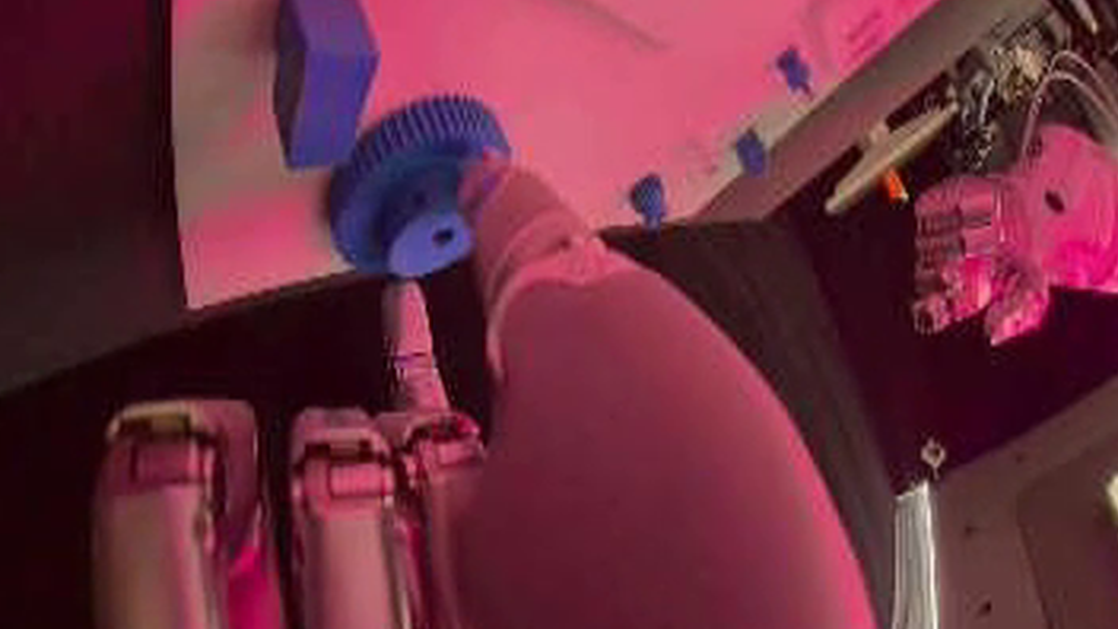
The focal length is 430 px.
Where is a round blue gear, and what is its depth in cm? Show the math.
Location: (392, 208)
Edges: (375, 271), (450, 96)
Apparent size = sqrt((450 - 375)**2 + (271 - 96)**2) = 190 px
Actual size ~ 5.1 cm
Depth = focal length * actual size / apparent size = 430 * 5.1 / 190 = 11.5 cm
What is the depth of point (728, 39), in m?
0.145
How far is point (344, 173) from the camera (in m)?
0.105
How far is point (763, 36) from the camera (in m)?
0.153
